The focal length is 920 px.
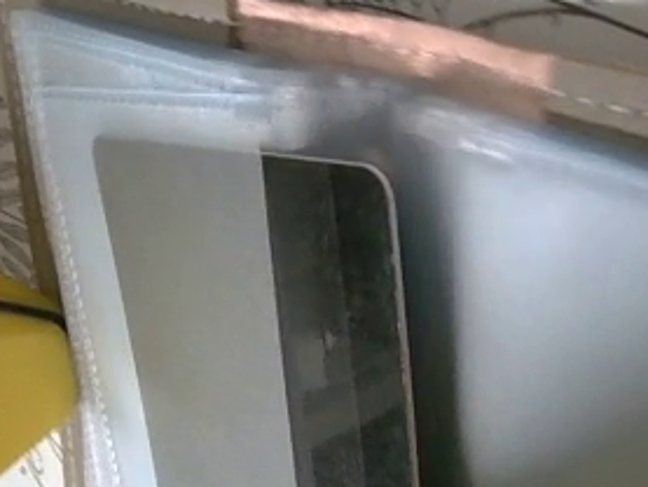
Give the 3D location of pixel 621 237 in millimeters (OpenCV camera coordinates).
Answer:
(22, 0, 65)

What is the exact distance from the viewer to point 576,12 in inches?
3.06

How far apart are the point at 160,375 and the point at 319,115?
1.94 inches

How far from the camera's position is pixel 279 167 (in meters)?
0.093

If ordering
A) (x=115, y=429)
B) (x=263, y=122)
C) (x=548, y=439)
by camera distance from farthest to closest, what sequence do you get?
(x=115, y=429) > (x=263, y=122) > (x=548, y=439)

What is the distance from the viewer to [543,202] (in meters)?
0.070

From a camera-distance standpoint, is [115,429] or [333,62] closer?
[333,62]

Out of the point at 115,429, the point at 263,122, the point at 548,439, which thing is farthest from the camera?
the point at 115,429

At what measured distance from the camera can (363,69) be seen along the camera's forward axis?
89 millimetres

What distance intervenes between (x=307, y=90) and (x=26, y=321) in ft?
0.243

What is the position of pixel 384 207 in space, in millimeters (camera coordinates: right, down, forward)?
(6, -3, 82)

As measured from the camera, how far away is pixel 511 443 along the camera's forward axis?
7.7cm

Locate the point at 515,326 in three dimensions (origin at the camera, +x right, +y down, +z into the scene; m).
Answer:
(0.016, 0.007, 0.074)

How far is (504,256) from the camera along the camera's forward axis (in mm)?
73

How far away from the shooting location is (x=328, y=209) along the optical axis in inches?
3.47

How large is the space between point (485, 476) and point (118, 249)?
0.063m

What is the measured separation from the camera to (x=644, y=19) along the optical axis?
7.3 centimetres

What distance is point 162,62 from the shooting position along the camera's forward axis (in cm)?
10.6

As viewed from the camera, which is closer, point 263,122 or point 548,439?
point 548,439

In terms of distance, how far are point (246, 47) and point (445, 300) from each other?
41 millimetres

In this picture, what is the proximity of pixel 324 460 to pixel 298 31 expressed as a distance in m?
0.046

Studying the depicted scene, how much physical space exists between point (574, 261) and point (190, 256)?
0.054m
